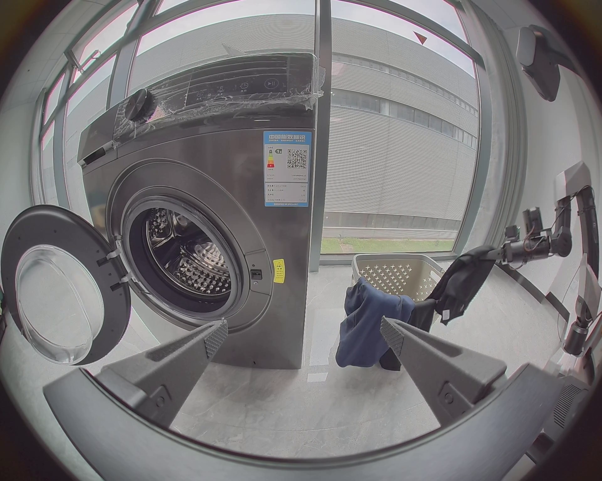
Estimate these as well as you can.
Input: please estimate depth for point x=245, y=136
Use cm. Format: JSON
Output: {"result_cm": 19.8}
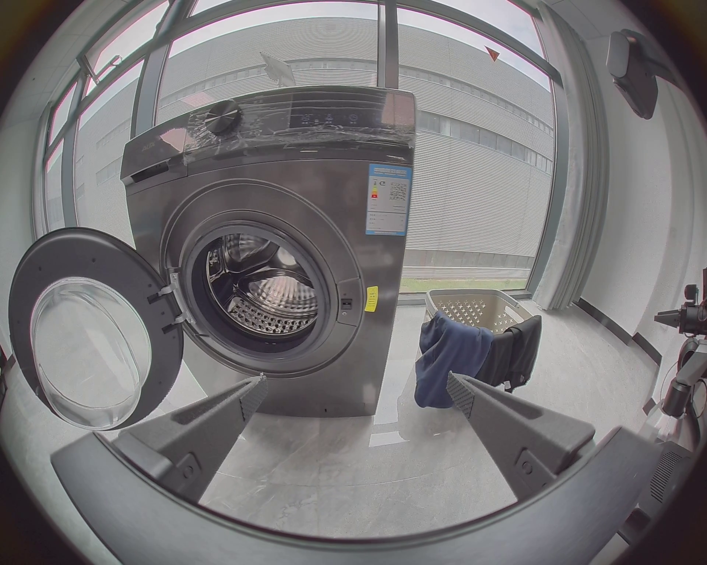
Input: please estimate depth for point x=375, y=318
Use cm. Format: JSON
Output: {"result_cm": 37.7}
